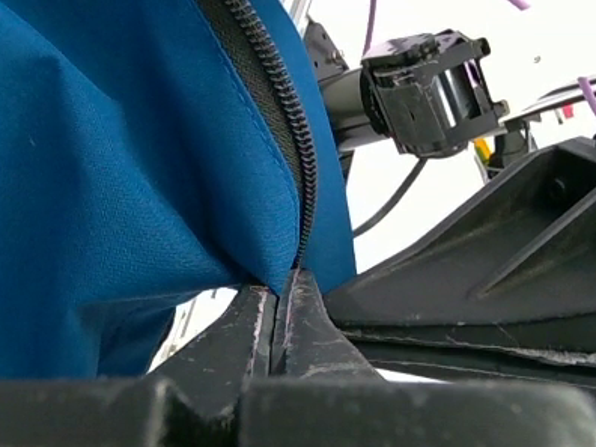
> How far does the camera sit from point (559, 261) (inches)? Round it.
Close to 6 inches.
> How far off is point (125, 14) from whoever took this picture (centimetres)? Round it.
It's roughly 13 centimetres from the lens.
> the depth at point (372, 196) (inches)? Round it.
Roughly 24 inches from the viewpoint.
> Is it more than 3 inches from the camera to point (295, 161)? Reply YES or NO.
YES
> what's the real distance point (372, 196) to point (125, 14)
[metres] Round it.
Around 0.49 metres, point to point.
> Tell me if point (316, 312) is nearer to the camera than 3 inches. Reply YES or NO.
NO
